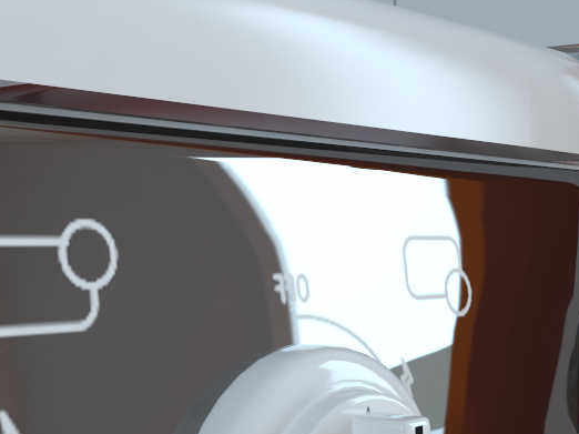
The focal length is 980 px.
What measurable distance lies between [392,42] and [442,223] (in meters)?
0.04

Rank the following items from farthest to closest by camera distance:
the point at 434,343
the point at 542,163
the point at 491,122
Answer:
the point at 542,163 → the point at 491,122 → the point at 434,343

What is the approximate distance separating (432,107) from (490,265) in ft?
0.12

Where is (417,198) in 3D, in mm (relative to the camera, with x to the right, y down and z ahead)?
(26, -4, 203)

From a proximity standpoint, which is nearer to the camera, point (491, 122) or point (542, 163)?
point (491, 122)

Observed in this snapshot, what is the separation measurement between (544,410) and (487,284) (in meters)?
0.04

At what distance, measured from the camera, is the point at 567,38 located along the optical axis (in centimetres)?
68

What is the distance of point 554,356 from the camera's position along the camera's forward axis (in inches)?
9.4

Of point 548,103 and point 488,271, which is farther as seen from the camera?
point 548,103

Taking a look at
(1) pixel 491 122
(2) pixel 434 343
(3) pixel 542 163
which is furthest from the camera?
(3) pixel 542 163

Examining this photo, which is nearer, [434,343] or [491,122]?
[434,343]

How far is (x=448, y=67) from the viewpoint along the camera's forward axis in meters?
0.21

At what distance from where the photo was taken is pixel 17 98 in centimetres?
45

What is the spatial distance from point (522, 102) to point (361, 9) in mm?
58

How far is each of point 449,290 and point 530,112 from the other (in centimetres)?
6

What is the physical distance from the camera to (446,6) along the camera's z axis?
2.47ft

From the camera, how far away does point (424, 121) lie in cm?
21

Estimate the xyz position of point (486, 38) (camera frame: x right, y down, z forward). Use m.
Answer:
(0.05, -0.04, 0.23)

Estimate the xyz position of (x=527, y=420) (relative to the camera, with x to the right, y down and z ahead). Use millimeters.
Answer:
(54, 46, 227)

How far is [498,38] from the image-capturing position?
24 cm

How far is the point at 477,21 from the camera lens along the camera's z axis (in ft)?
2.41

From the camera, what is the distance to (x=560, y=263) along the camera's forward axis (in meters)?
0.24
